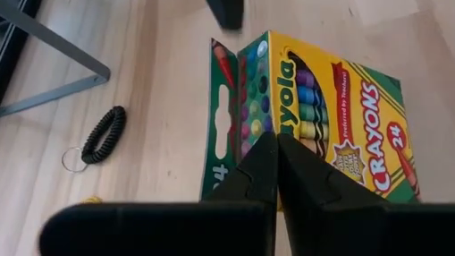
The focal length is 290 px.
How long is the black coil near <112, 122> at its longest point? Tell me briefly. 61 mm, roughly.
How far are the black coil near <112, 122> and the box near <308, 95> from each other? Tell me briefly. Estimated: 236 mm.
